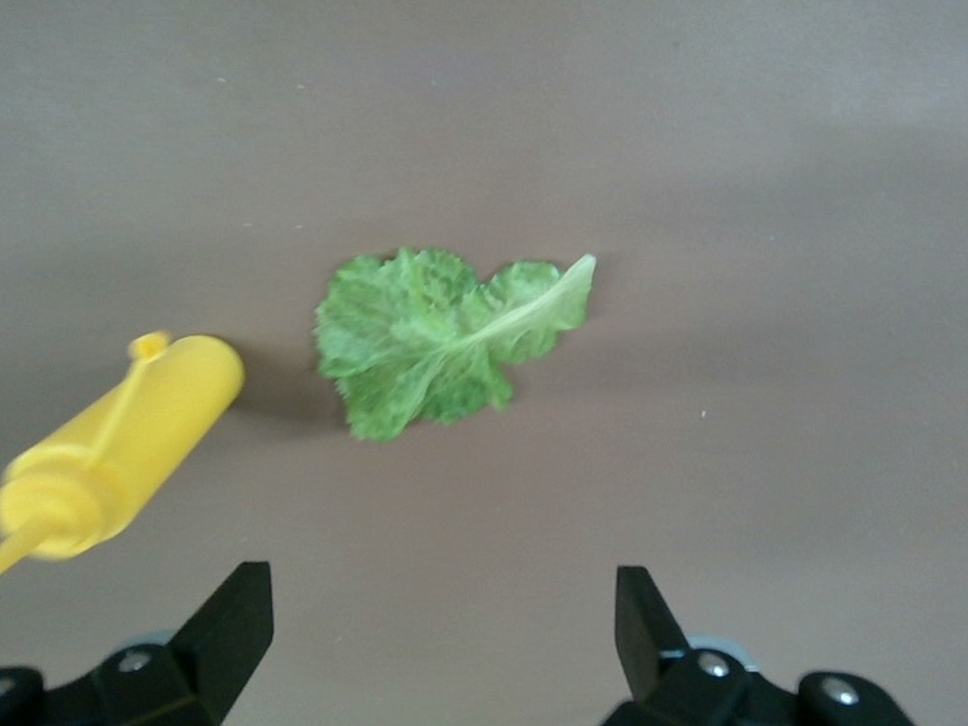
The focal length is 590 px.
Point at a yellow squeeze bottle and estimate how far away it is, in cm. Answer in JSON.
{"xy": [79, 484], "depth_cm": 22.0}
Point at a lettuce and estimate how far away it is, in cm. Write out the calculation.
Position in the image: (418, 336)
Endpoints: (318, 344), (554, 344)
Apparent size = 554 - 318 = 236 px
Real size ≈ 13.9 cm
Distance = focal length × real size / apparent size = 590 × 13.9 / 236 = 34.8 cm
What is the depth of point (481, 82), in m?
0.307
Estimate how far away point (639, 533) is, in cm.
42.1
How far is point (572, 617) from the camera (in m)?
0.448
